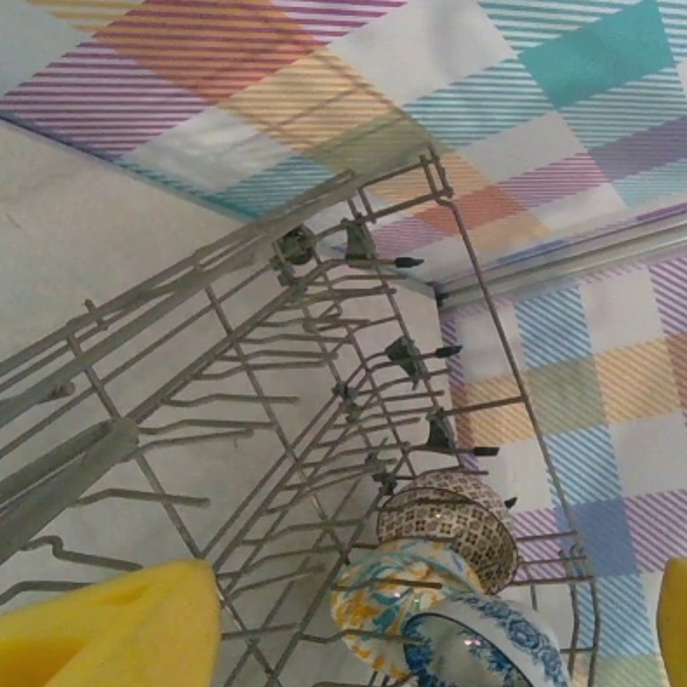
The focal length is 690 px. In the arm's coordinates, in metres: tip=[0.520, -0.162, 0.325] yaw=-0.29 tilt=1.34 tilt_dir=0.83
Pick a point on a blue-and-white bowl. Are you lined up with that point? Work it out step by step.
Blue-and-white bowl: pixel (486, 660)
Where the gripper would land if lowered straight down: left of the image
Gap right in the image ≈ 0.300 m
Gap up in the image ≈ 0.047 m
Image right, in the arm's axes = (cos(yaw), sin(yaw)) = (cos(-0.29), sin(-0.29)) = (0.958, -0.286)
Image up, in the arm's axes = (-sin(yaw), cos(yaw)) = (0.286, 0.958)
Move = gap right × image right + gap up × image up = 0.300 × (0.958, -0.286) + 0.047 × (0.286, 0.958) = (0.301, -0.041) m
New position = tip + move = (0.520, -0.162) + (0.301, -0.041) = (0.821, -0.203) m
Length of the move = √(0.301² + (-0.041)²) = 0.304 m
Lined up (within 0.02 m)? 0.304 ≥ 0.02, so no
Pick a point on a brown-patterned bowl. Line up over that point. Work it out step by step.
Brown-patterned bowl: pixel (451, 524)
Where the gripper would land if lowered straight down: left of the image
Gap right in the image ≈ 0.364 m
Gap up in the image ≈ 0.156 m
Image right, in the arm's axes = (cos(yaw), sin(yaw)) = (cos(-0.29), sin(-0.29)) = (0.958, -0.286)
Image up, in the arm's axes = (-sin(yaw), cos(yaw)) = (0.286, 0.958)
Move = gap right × image right + gap up × image up = 0.364 × (0.958, -0.286) + 0.156 × (0.286, 0.958) = (0.393, 0.045) m
New position = tip + move = (0.520, -0.162) + (0.393, 0.045) = (0.913, -0.117) m
Length of the move = √(0.393² + 0.045²) = 0.396 m
Lined up before moving (within 0.02 m)? 0.396 ≥ 0.02, so no
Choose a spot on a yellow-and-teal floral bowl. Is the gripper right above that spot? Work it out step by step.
Yellow-and-teal floral bowl: pixel (376, 592)
Where the gripper would land if lowered straight down: left of the image
Gap right in the image ≈ 0.310 m
Gap up in the image ≈ 0.098 m
Image right, in the arm's axes = (cos(yaw), sin(yaw)) = (cos(-0.29), sin(-0.29)) = (0.958, -0.286)
Image up, in the arm's axes = (-sin(yaw), cos(yaw)) = (0.286, 0.958)
Move = gap right × image right + gap up × image up = 0.310 × (0.958, -0.286) + 0.098 × (0.286, 0.958) = (0.325, 0.005) m
New position = tip + move = (0.520, -0.162) + (0.325, 0.005) = (0.845, -0.157) m
Length of the move = √(0.325² + 0.005²) = 0.325 m
Lined up (within 0.02 m)? 0.325 ≥ 0.02, so no
